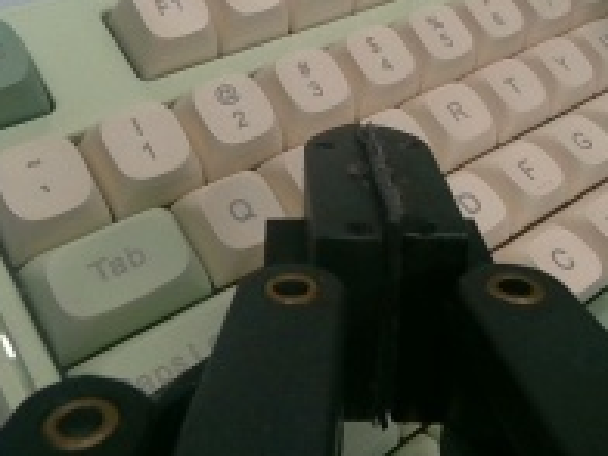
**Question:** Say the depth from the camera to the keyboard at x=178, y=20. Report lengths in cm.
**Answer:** 13.2 cm

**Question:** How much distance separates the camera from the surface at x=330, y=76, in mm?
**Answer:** 138 mm

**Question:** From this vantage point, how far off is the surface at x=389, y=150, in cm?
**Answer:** 9.7 cm

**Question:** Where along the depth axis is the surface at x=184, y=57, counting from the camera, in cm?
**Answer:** 13.5 cm

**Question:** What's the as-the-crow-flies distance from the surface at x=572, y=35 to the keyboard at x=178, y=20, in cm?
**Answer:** 10.2 cm

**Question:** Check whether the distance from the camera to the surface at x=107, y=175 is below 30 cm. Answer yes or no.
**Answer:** yes

